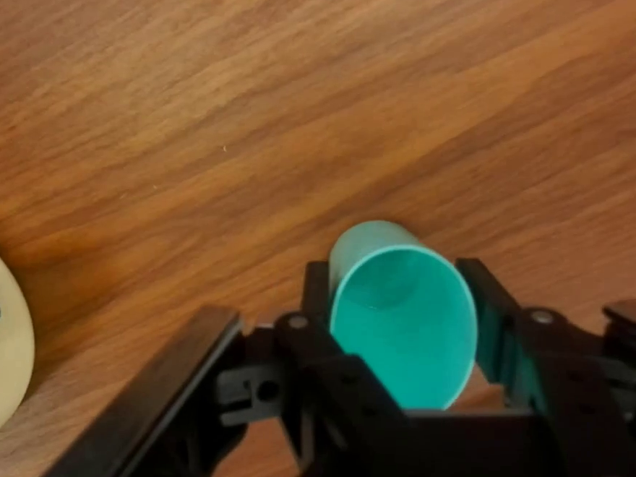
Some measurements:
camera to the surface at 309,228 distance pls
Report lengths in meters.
0.220
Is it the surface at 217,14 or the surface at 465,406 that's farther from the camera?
surface at 465,406
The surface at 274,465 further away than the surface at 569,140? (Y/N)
Y
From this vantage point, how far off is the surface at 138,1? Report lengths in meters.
0.201
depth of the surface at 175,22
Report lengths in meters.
0.202
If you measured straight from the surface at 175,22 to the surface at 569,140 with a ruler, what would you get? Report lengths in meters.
0.158
